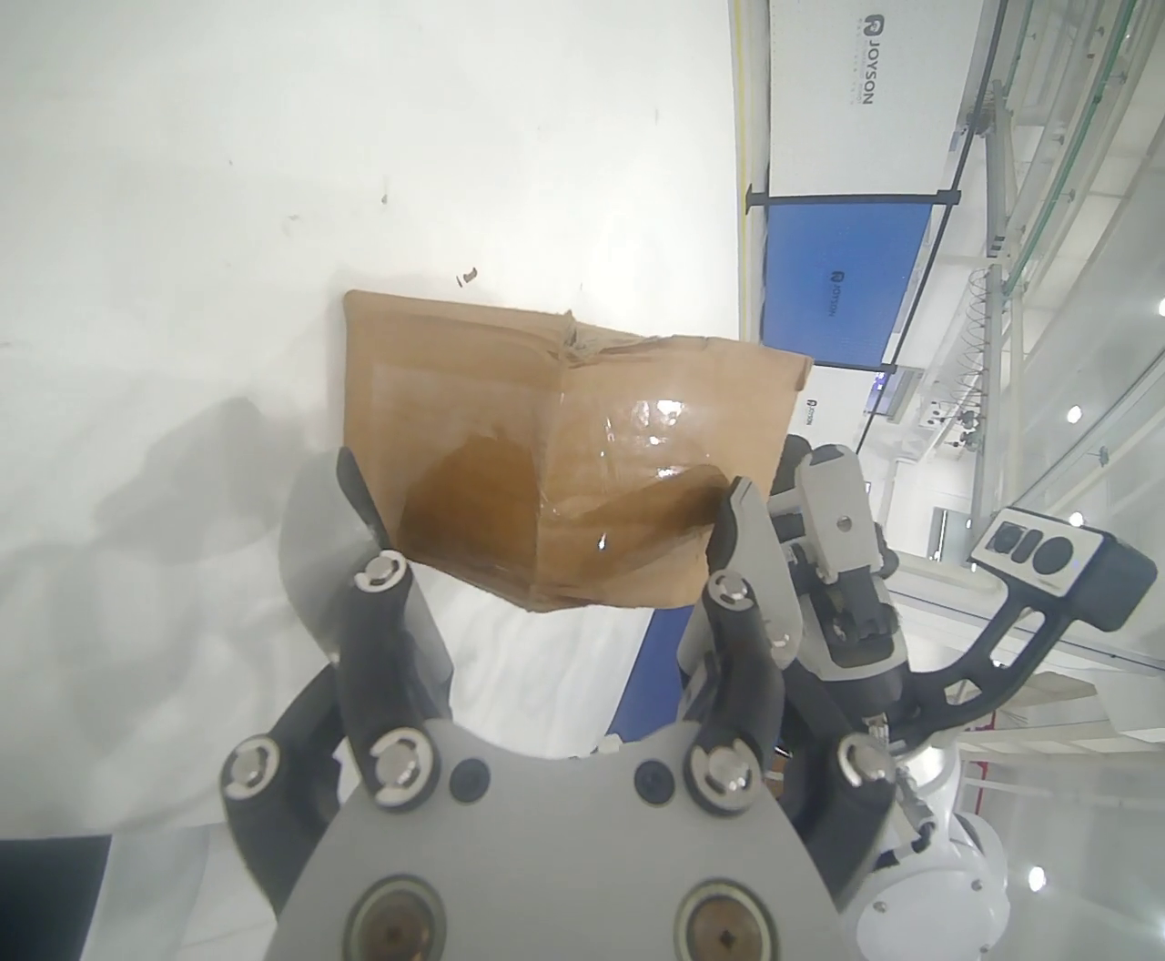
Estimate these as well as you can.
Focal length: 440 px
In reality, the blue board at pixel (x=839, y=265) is 0.92 m wide.
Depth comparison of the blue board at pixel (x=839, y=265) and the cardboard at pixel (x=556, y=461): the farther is the blue board.
